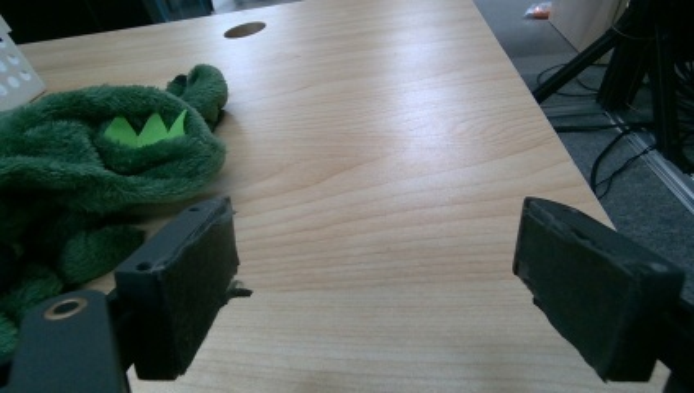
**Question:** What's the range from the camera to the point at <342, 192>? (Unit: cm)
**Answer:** Approx. 18.1 cm.

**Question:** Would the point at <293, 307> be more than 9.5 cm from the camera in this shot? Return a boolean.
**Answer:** True

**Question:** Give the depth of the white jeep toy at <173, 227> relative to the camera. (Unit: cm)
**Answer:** I don't see the white jeep toy anywhere in the frame.

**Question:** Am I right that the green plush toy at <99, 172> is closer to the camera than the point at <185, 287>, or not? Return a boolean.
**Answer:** False

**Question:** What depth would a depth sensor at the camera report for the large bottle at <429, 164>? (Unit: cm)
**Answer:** I don't see the large bottle anywhere in the frame.

